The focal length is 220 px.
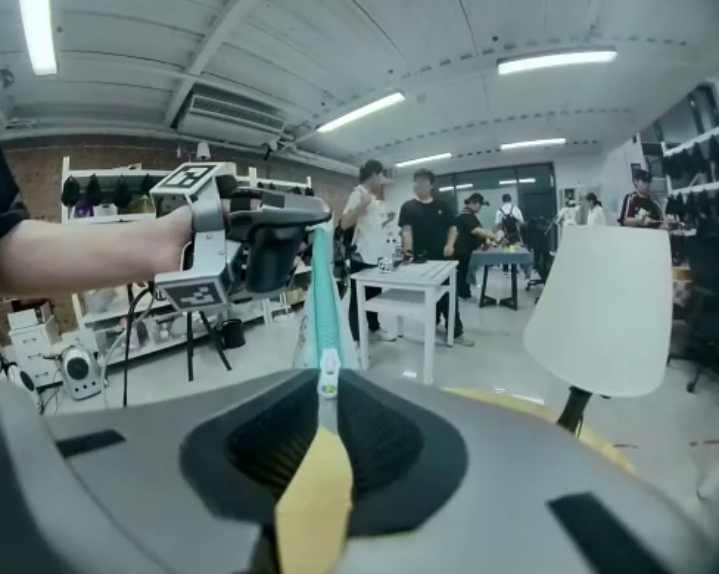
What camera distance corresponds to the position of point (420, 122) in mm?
3241

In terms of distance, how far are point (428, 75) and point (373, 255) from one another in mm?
2250

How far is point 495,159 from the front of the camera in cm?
447.8

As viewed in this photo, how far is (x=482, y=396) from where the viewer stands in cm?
45.8

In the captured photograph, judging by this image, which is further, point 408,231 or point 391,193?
point 391,193

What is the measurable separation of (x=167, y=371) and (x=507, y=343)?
10.515 ft

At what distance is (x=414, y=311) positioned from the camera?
57.31 inches

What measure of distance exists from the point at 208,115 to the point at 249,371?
9.281 ft

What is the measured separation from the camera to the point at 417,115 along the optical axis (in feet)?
9.731

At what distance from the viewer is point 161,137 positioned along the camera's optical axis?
1.731 m

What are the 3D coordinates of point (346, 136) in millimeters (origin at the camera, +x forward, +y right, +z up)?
(3536, -167, 2774)

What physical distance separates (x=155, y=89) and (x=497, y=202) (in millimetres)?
6667

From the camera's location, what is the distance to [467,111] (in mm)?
2813

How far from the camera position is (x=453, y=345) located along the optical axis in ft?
6.864

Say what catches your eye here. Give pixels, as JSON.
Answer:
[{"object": "teal pouch", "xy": [323, 290]}]

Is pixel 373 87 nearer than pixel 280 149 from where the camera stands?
Yes

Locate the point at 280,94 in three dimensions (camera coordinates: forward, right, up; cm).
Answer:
(204.0, -92.1, 238.6)

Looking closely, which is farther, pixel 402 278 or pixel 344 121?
pixel 344 121
